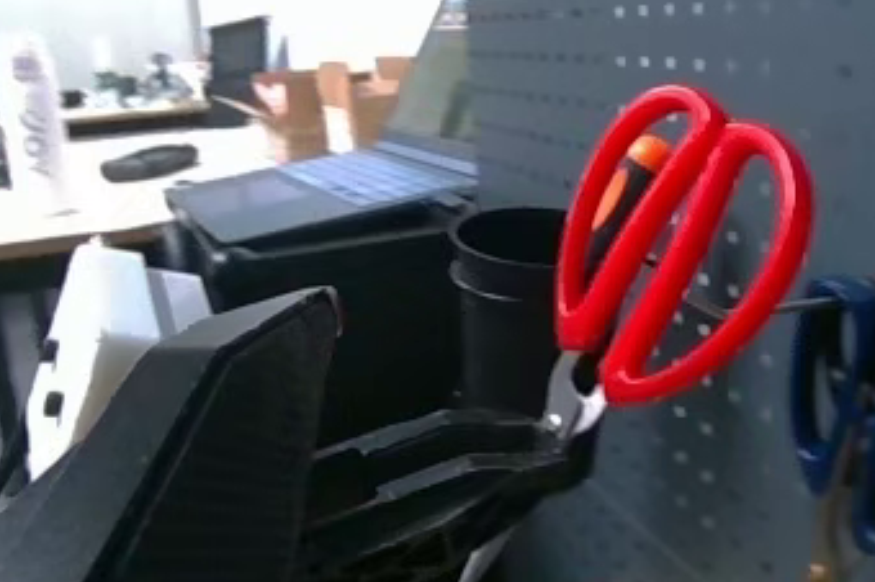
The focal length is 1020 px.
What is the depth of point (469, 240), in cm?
45.9
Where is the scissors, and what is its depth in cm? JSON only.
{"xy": [595, 320], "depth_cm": 27.0}
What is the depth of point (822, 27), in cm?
34.7
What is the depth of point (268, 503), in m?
0.085
